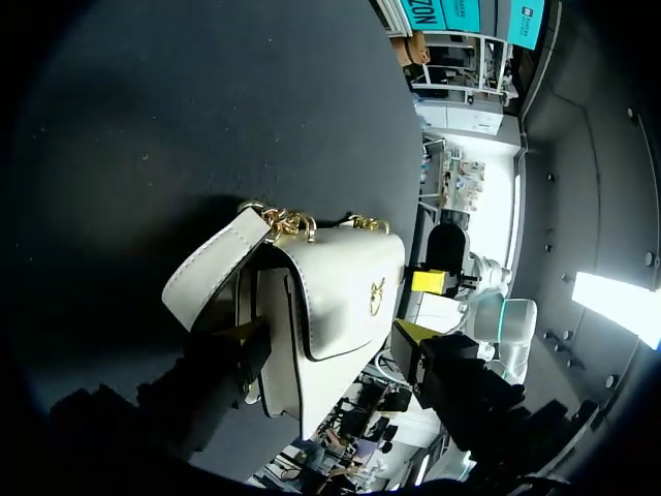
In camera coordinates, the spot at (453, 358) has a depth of 6.0 centimeters.
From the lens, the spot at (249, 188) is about 11.3 centimeters away.
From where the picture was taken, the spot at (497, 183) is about 389.0 centimeters away.
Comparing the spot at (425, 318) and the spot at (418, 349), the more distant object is the spot at (425, 318).
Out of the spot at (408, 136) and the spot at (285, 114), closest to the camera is the spot at (285, 114).
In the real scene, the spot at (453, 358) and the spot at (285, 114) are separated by 15.7 centimeters, point to point.
